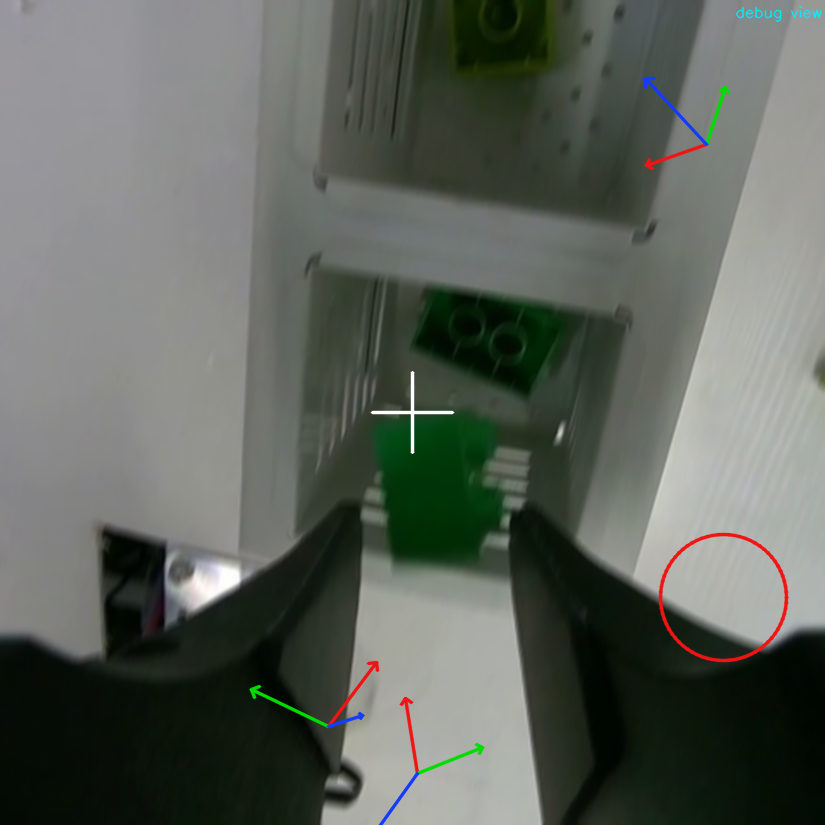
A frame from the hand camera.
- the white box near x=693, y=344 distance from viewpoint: 0.153m
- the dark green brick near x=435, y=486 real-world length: 0.034m
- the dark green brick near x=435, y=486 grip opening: 0.024m
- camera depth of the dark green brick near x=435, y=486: 0.150m
